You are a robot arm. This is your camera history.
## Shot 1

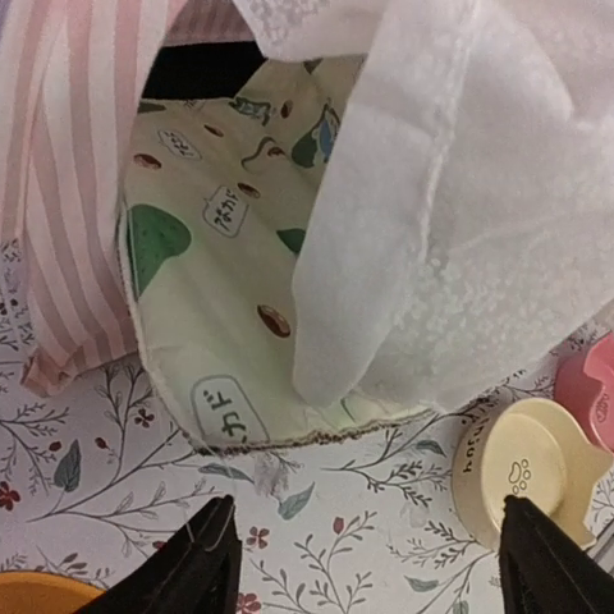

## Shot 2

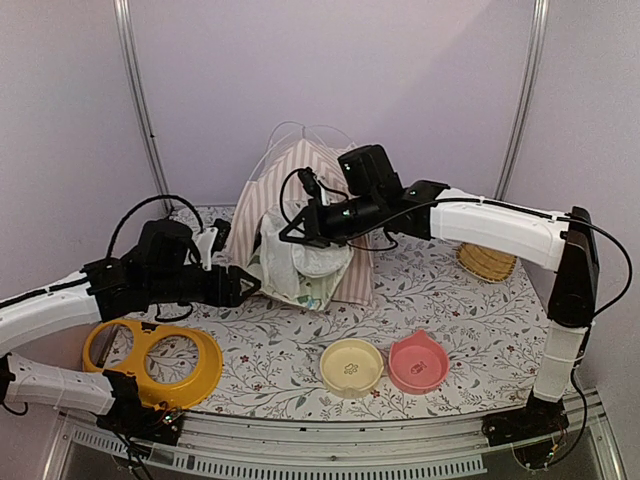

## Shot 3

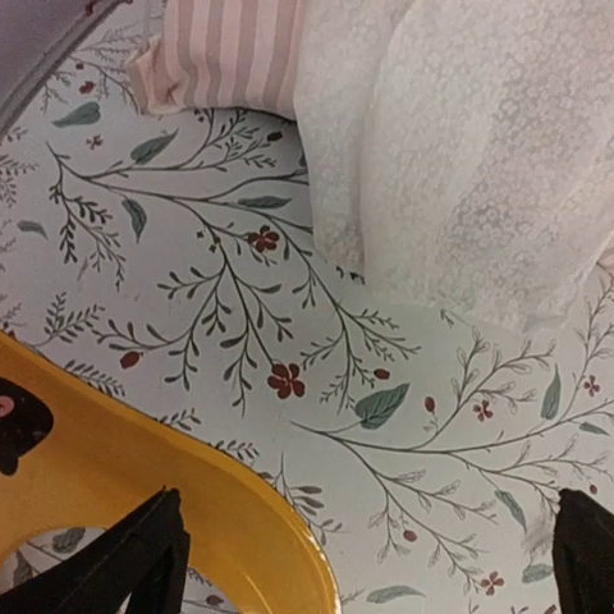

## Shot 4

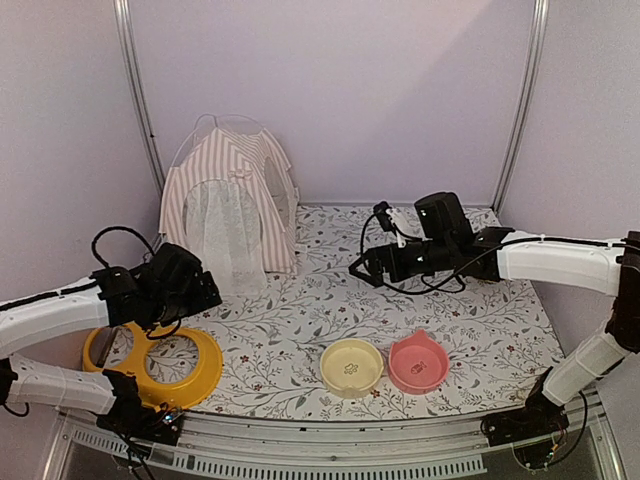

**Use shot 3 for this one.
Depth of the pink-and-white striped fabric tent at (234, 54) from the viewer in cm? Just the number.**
18.4

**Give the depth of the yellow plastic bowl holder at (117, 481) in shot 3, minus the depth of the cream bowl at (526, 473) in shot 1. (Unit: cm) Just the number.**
-18.0

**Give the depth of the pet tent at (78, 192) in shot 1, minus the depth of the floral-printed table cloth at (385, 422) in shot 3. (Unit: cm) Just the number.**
-8.3

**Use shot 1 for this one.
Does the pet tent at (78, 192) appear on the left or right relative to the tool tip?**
left

